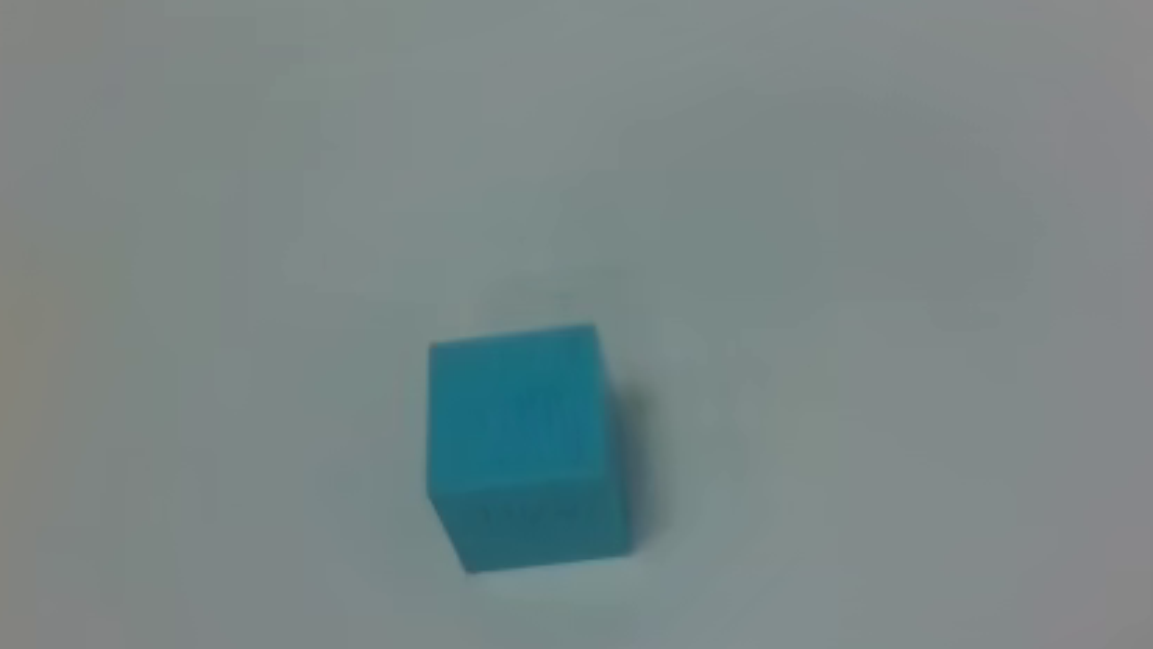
- the loose cyan cube grip opening: 4.2 centimeters
